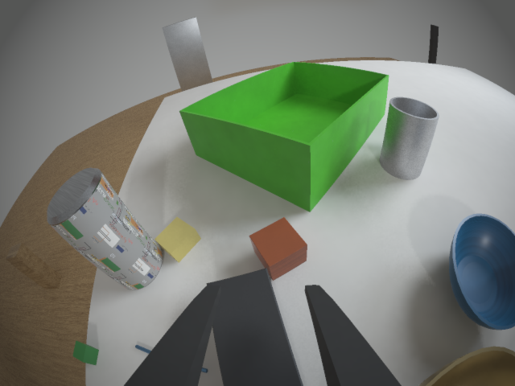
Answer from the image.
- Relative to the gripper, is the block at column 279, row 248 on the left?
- nope
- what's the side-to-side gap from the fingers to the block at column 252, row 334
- I'd say 0.7 cm to the left.
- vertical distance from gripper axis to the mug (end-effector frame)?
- Roughly 9.9 cm up.
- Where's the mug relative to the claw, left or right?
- right
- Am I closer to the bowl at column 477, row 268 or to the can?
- My pick is the can.
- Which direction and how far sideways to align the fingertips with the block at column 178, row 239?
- Roughly 8.8 cm to the left for the block at column 178, row 239.
